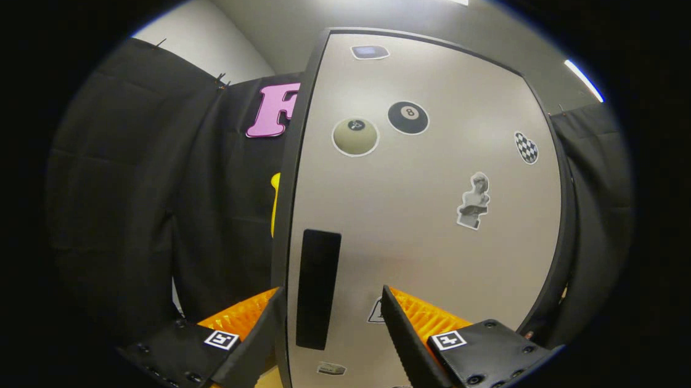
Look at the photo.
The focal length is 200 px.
* **farther of the cabinet door at (433, 227) and the surface at (183, 289):** The surface at (183, 289)
* **depth reading for the eight ball at (408, 117):** 189 mm
* **the surface at (336, 213) camera range:** 175 mm
* **the bust at (474, 201) camera range:** 170 mm
* **range to the surface at (265, 197):** 654 mm
* **deeper object, the surface at (494, 196) vs the surface at (377, 87):** The surface at (377, 87)
* **which farther the surface at (245, 169) vs the surface at (316, 194):** The surface at (245, 169)
* **line length the surface at (336, 213) to the bust at (474, 201):** 136 mm
